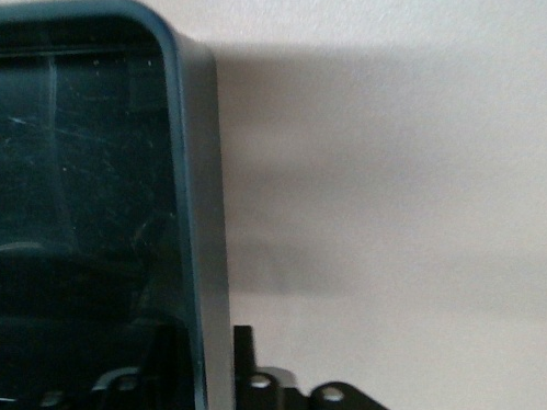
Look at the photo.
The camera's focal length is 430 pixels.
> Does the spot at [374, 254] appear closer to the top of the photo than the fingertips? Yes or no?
Yes.
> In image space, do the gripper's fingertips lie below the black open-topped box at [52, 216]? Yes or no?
Yes.
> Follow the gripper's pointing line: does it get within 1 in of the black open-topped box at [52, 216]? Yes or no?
No.
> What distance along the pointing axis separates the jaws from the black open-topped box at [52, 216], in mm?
Approximately 48 mm.
